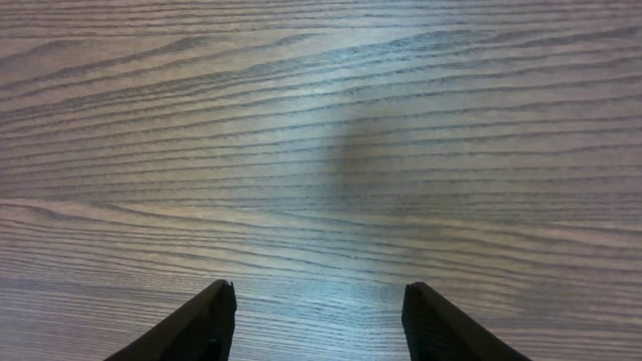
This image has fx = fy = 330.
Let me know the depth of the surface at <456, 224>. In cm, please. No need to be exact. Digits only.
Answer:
22
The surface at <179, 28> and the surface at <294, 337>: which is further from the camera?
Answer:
surface at <294, 337>
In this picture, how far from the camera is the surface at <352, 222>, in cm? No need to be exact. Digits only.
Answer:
23
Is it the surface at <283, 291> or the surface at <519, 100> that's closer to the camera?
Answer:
surface at <519, 100>
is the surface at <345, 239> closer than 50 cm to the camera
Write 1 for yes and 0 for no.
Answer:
1
